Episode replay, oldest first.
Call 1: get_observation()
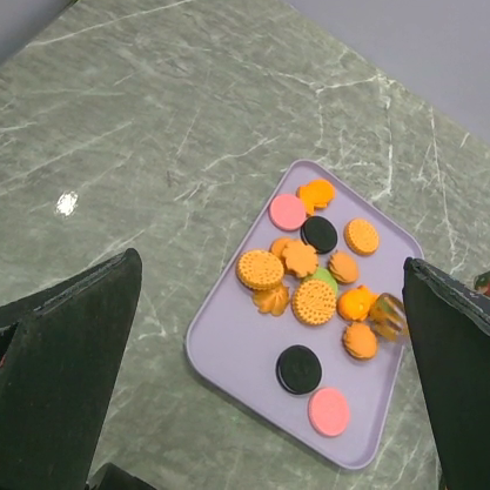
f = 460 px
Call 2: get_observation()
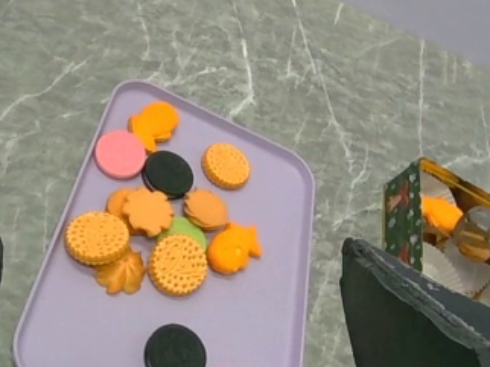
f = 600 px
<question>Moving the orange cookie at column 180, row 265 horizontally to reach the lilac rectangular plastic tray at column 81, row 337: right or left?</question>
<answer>left</answer>
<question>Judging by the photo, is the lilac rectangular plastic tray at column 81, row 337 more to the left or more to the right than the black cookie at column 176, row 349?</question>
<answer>left</answer>
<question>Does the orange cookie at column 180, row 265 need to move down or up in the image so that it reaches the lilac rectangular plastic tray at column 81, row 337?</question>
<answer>down</answer>
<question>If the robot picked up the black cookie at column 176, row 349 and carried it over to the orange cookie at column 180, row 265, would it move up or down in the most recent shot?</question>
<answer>up</answer>
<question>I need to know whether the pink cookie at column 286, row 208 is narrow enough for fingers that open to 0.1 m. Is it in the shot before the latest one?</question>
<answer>yes</answer>
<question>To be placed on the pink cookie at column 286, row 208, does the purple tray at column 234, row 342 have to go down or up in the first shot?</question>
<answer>up</answer>
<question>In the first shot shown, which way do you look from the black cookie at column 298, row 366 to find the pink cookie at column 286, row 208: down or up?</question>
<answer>up</answer>
